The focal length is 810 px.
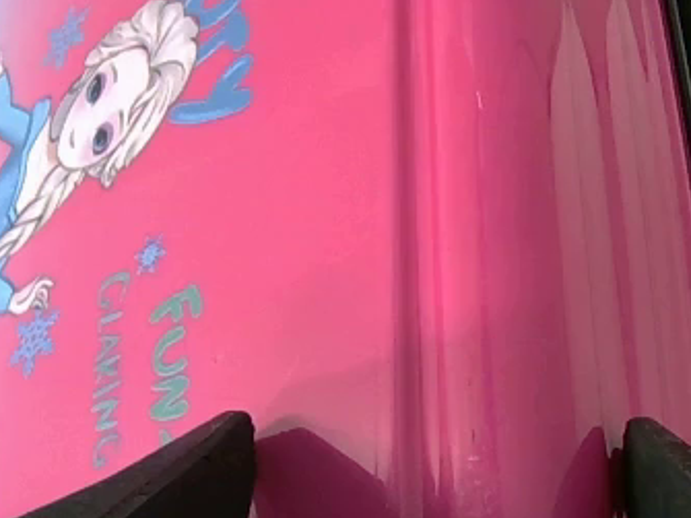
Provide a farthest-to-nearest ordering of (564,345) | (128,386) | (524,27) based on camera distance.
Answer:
(128,386)
(524,27)
(564,345)

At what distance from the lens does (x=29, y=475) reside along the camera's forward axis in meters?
0.186

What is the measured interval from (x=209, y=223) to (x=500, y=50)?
69 millimetres

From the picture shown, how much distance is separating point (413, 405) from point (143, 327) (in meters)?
0.076

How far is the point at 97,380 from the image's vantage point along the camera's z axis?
181 millimetres

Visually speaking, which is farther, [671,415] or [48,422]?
[48,422]

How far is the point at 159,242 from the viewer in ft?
0.600

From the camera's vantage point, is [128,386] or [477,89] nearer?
[477,89]

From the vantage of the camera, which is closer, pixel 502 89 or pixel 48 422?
pixel 502 89

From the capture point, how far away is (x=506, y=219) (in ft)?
0.420

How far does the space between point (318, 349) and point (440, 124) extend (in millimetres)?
44

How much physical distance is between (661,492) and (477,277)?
0.139 feet

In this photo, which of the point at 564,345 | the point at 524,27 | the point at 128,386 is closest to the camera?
the point at 564,345

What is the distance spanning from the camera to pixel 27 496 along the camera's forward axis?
0.603 ft

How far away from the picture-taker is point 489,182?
131 mm

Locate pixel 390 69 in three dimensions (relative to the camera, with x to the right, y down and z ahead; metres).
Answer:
(0.009, -0.035, 0.152)

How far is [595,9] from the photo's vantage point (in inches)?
6.26

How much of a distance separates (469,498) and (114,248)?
0.113 meters

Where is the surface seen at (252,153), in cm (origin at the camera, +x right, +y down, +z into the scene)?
(-1.8, -2.1, 17.2)

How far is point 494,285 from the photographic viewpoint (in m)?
0.124

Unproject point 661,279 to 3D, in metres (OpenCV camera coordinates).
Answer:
(0.062, 0.004, 0.152)

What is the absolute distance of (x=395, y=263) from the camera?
135 mm

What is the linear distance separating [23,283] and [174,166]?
57 millimetres
